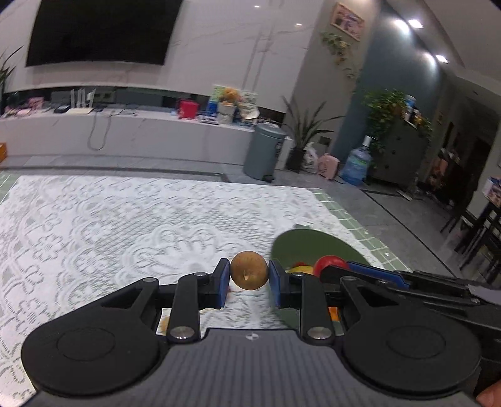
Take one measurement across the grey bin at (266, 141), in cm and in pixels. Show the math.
Real size ~ 23.8 cm
Edges: (249, 147), (278, 155)
Size in pixels = sqrt((278 - 249)**2 + (155 - 147)**2) = 30 px
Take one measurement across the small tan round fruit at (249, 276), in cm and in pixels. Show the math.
Real size ~ 2.6 cm
Edges: (249, 251), (249, 290)
Size in pixels = 290 - 251 = 39 px
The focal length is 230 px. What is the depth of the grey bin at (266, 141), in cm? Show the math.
Distance from the camera = focal length * real size / size in pixels = 230 * 23.8 / 30 = 182.5 cm
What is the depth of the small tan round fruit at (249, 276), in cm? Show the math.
Distance from the camera = focal length * real size / size in pixels = 230 * 2.6 / 39 = 15.3 cm
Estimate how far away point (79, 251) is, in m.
0.31
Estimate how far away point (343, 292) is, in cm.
8.8
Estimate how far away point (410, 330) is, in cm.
5.1
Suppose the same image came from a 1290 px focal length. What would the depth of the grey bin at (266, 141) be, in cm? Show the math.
Distance from the camera = focal length * real size / size in pixels = 1290 * 23.8 / 30 = 1023.4 cm
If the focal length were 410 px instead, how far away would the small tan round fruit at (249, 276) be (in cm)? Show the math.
Distance from the camera = focal length * real size / size in pixels = 410 * 2.6 / 39 = 27.3 cm
